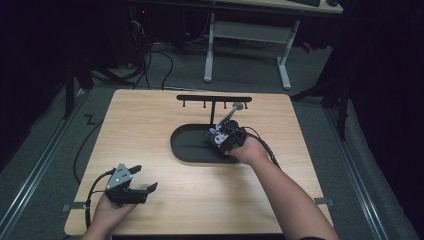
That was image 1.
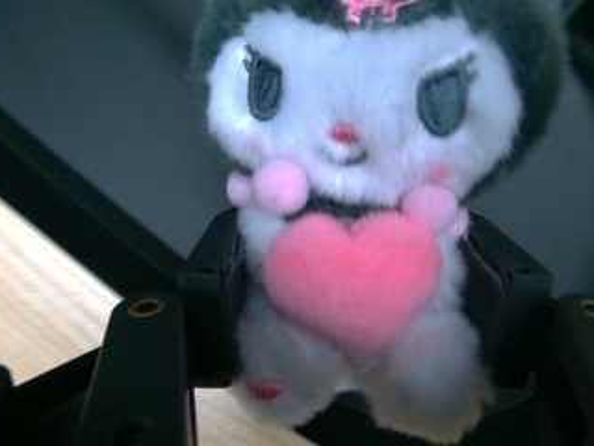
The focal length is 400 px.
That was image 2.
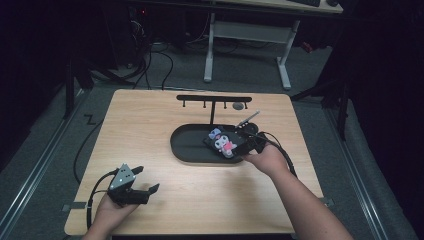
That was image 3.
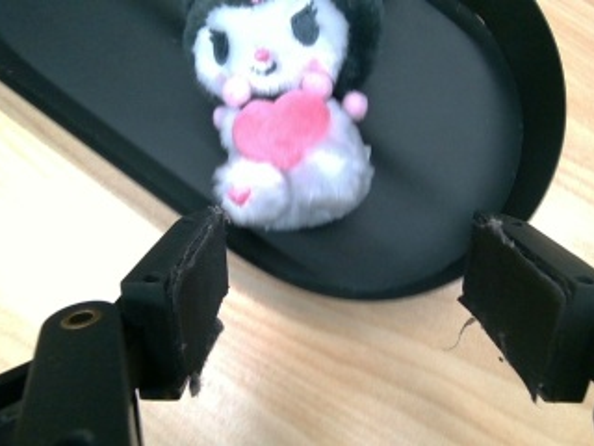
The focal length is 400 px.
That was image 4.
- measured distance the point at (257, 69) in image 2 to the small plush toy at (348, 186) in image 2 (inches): 1.0
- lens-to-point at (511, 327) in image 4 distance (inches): 3.2
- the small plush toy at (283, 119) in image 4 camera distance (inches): 5.2
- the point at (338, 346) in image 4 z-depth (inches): 6.8
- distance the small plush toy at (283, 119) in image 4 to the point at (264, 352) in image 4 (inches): 3.9
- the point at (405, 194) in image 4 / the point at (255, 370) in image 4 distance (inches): 3.9
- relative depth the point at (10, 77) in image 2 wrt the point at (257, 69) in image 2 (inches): 2.9
